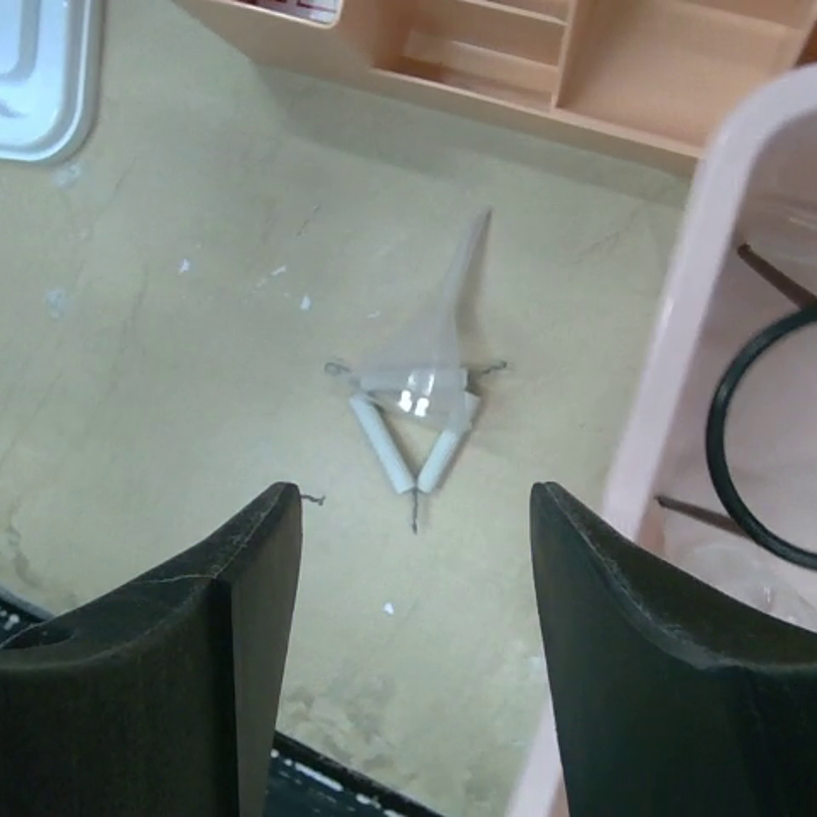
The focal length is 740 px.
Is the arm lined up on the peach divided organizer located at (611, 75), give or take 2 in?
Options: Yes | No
No

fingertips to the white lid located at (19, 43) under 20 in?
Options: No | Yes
Yes

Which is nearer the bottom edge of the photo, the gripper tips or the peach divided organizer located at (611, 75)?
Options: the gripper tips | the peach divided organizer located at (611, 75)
the gripper tips

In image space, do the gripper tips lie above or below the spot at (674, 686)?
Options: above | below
above

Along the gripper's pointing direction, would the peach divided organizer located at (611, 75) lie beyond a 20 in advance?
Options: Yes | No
No

